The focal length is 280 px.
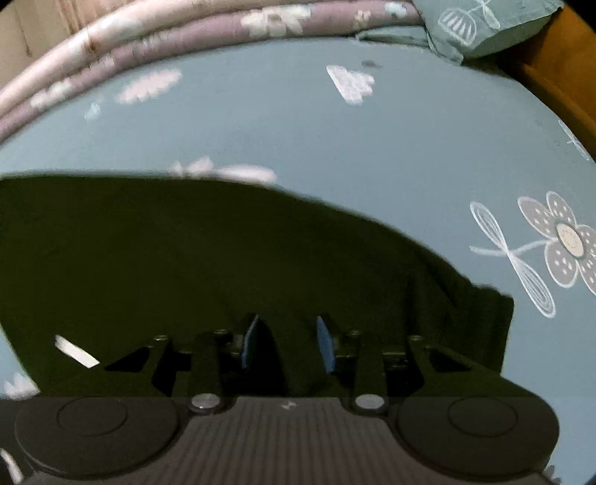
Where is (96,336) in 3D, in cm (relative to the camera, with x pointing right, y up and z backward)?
(-13.6, -5.5, -15.6)

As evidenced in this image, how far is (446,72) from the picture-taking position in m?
0.380

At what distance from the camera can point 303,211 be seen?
175 mm

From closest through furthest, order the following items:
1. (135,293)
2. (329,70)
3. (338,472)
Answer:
1. (338,472)
2. (135,293)
3. (329,70)

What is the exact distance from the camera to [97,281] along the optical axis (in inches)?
7.06

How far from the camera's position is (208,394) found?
0.197 feet

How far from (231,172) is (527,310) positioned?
0.283m

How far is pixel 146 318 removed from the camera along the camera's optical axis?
0.160m

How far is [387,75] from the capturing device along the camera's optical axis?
0.360m

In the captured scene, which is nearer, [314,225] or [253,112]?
[314,225]

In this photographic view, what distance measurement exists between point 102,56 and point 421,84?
2.569 feet

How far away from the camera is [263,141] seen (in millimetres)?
275

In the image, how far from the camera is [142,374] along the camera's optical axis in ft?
0.211

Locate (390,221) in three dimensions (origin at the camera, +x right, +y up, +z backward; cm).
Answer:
(7.9, 2.9, -20.7)

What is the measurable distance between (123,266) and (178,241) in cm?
5.0

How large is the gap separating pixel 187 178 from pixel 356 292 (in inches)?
6.34

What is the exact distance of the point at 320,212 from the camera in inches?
6.75

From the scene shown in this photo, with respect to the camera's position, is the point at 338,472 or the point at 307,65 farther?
the point at 307,65

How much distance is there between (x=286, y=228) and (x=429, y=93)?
348mm

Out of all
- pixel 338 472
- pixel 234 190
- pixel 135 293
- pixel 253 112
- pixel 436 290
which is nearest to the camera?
pixel 338 472

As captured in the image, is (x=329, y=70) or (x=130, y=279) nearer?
(x=130, y=279)

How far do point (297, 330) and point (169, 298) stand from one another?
0.277 ft

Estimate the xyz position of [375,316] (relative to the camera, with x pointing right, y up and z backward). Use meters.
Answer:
(0.046, -0.031, -0.141)
